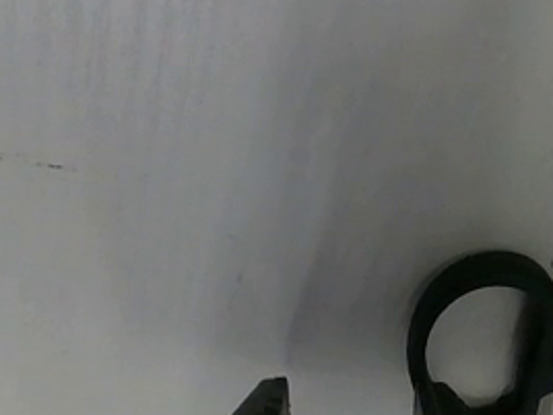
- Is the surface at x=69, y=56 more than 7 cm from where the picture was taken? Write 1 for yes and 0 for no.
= 1
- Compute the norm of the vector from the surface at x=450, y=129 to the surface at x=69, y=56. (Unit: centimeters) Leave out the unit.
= 5.8
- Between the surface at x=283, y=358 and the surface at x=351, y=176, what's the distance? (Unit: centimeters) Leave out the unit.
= 4.4
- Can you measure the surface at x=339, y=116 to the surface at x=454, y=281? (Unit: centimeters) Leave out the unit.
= 3.5
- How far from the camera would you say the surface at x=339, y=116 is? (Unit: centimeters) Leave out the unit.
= 12.5
